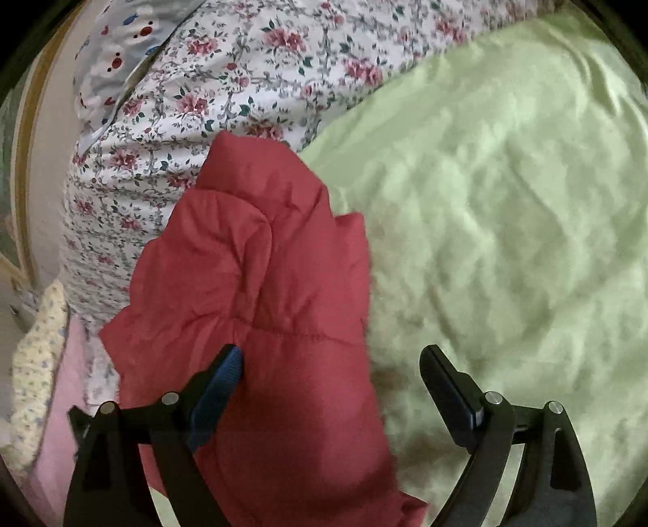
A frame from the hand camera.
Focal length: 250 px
- Looking at this photo, what's the depth of the surface at column 122, row 240?
A) 35 cm
B) 21 cm
- A)
- From the camera, how far is the surface at column 322, row 195?
A) 8 cm
B) 23 cm
C) 11 cm
D) 16 cm
- D)
- Find the depth of the surface at column 534, row 260.
A) 10 cm
B) 7 cm
- A)
- Compare the depth of the surface at column 378, row 221 and the surface at column 330, row 141. Which is farther?
A) the surface at column 330, row 141
B) the surface at column 378, row 221
- A)
